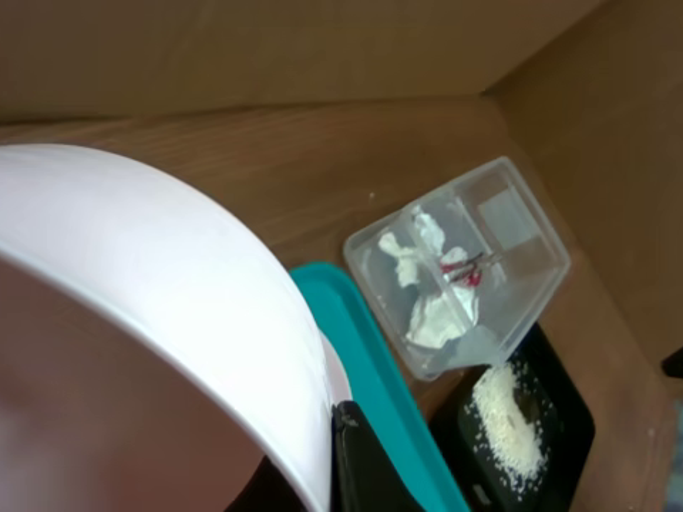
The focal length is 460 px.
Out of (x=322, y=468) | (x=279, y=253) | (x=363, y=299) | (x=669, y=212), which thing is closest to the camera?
(x=322, y=468)

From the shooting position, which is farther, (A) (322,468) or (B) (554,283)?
(B) (554,283)

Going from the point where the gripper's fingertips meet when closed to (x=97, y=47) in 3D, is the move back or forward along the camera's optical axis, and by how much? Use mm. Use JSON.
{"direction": "forward", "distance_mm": 226}

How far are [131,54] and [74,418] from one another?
30.0 cm

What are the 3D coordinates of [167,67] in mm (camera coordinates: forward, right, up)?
(382, -146, 158)

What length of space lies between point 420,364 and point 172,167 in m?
0.335

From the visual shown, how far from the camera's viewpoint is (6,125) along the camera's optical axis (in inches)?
13.66

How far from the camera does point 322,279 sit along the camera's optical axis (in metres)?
0.483

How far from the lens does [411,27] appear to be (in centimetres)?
54.0

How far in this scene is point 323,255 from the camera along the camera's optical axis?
51.2 centimetres

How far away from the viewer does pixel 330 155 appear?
0.591m

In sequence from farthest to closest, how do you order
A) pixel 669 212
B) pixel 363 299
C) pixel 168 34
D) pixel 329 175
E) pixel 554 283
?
1. pixel 669 212
2. pixel 554 283
3. pixel 329 175
4. pixel 363 299
5. pixel 168 34

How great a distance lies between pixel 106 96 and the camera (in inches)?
14.80

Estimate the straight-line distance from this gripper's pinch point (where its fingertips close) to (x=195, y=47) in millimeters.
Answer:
367

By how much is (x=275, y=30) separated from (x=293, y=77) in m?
0.102

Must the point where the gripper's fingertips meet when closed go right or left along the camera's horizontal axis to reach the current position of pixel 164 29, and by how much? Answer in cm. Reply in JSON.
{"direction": "left", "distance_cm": 12.7}

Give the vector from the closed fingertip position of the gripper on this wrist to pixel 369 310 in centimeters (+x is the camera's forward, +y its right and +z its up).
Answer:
(42.7, 3.5, -2.8)

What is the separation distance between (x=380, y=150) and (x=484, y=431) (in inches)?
15.71

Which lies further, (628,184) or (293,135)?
(628,184)

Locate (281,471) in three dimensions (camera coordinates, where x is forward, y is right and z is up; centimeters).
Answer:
(6.2, -0.8, -2.9)

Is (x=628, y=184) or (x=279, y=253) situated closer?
(x=279, y=253)

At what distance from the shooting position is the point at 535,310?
0.553 m

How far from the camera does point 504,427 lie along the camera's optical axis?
58.1cm

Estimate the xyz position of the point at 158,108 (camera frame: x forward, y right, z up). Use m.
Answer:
(0.434, -0.174, 0.140)

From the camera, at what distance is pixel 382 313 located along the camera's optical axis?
1.700 feet

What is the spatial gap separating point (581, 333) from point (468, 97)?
1.677 feet

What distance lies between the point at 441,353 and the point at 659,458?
604 mm
